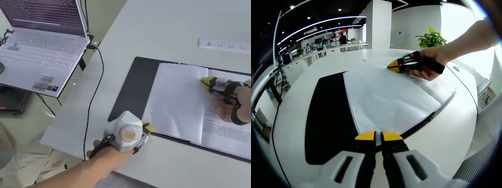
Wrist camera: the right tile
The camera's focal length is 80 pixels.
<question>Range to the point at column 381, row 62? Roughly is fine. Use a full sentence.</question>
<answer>The camera sees the point at column 381, row 62 at a depth of 0.44 m.</answer>
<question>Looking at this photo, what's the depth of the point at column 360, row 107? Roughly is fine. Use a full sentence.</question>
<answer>The distance between the lens and the point at column 360, row 107 is 0.17 m.</answer>
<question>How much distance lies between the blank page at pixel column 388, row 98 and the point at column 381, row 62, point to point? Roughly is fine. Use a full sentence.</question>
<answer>distance from the blank page at pixel column 388, row 98 to the point at column 381, row 62 is roughly 0.32 m</answer>
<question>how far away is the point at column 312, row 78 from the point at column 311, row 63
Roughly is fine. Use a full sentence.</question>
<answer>The vector from the point at column 311, row 63 to the point at column 312, row 78 has a length of 2.90 m.</answer>
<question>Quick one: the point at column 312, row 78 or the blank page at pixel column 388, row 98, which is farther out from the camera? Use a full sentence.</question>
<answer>Out of the blank page at pixel column 388, row 98 and the point at column 312, row 78, the one further from the camera is the point at column 312, row 78.</answer>
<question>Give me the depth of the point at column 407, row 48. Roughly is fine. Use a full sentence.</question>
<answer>The point at column 407, row 48 is at a depth of 2.69 m.</answer>
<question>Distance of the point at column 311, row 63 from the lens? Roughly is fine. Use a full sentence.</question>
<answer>From the viewpoint of this photo, the point at column 311, row 63 is 2.08 m away.</answer>
